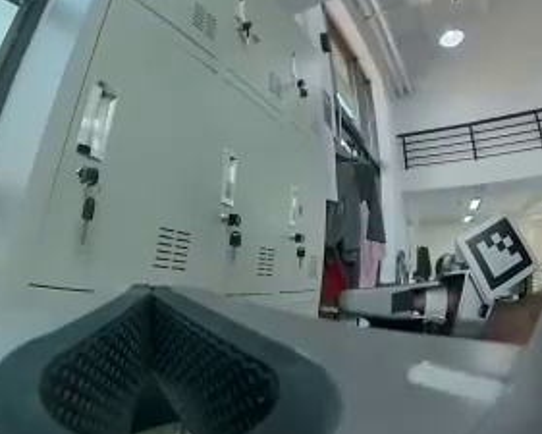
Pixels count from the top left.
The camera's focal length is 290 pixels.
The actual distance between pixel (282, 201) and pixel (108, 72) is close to 52 cm.
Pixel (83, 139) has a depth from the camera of 29 cm.
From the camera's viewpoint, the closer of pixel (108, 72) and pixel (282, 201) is pixel (108, 72).
